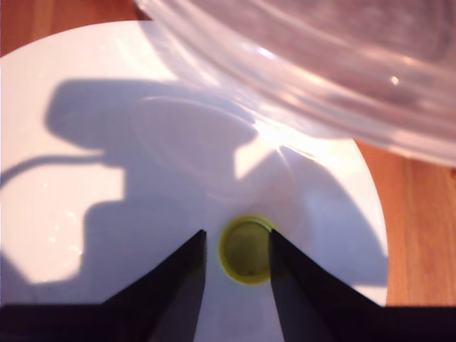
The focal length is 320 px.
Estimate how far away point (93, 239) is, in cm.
13.9
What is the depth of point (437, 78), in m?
0.200
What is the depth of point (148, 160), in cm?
14.8
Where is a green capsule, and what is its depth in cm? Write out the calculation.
Position in the image: (247, 248)
Edge pixels: (242, 282), (247, 215)
Size in pixels = √((247 − 242)² + (282 − 215)²) = 67 px
Real size ≈ 3.0 cm
Depth = focal length × real size ÷ size in pixels = 320 × 3.0 ÷ 67 = 14.3 cm
